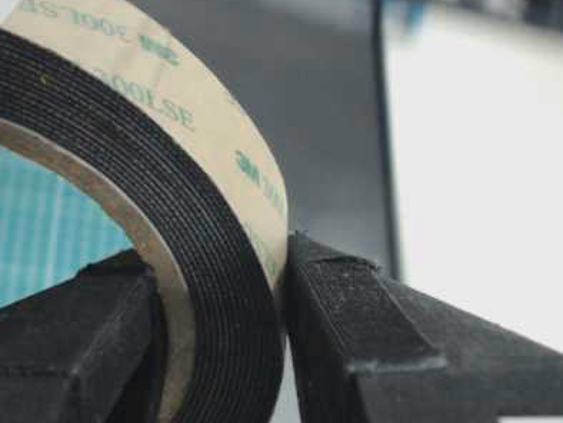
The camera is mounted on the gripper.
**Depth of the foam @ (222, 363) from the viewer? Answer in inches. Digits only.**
5.5

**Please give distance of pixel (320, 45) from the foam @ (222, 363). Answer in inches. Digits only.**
23.6

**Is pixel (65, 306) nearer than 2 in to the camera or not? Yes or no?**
no

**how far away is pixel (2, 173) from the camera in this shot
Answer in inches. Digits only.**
22.4

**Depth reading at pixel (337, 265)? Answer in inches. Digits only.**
5.4

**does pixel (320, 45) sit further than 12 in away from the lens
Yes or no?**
yes

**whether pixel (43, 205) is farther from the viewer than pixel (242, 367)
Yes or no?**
yes

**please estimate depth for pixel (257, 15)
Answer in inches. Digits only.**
27.9

